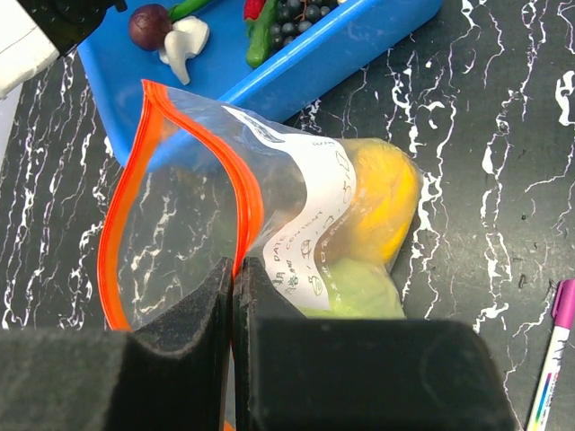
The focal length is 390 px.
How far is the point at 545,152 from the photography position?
1.209ft

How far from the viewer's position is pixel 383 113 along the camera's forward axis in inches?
16.90

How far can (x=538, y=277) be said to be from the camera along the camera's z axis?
0.351 metres

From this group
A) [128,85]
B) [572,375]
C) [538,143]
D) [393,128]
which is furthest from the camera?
[128,85]

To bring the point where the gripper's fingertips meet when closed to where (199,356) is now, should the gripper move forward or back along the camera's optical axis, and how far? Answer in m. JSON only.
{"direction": "back", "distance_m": 0.081}

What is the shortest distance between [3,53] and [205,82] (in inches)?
11.26

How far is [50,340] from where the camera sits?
32mm

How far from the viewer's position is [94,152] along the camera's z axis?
0.576m

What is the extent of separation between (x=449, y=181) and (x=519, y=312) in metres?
0.131

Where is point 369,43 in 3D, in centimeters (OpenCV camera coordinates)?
(8.2, -17.3, 40.0)

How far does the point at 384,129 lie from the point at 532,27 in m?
0.164

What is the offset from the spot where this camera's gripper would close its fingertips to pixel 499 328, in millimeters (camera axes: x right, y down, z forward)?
(205, 80, 206)

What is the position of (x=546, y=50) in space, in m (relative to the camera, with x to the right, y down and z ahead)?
(0.243, -0.155, 0.385)

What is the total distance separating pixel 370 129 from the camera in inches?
16.95

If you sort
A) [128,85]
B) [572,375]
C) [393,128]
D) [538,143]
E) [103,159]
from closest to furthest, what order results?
[572,375] < [538,143] < [393,128] < [128,85] < [103,159]

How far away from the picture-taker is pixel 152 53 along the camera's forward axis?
0.539 m

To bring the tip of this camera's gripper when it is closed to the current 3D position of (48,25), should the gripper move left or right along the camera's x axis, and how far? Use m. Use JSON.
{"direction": "left", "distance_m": 0.152}

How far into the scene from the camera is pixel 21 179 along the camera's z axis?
0.629 meters

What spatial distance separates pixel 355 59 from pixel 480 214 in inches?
7.82

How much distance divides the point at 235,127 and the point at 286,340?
0.462 ft

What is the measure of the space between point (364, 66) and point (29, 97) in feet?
1.947

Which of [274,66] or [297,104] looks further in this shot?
[297,104]

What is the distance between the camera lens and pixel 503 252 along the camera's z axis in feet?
1.195

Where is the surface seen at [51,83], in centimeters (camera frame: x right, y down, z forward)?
(-41.2, -23.2, 64.7)

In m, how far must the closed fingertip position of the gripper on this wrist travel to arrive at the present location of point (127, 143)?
0.300

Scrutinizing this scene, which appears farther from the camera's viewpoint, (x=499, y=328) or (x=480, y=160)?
(x=480, y=160)

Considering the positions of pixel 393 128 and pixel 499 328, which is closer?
pixel 499 328
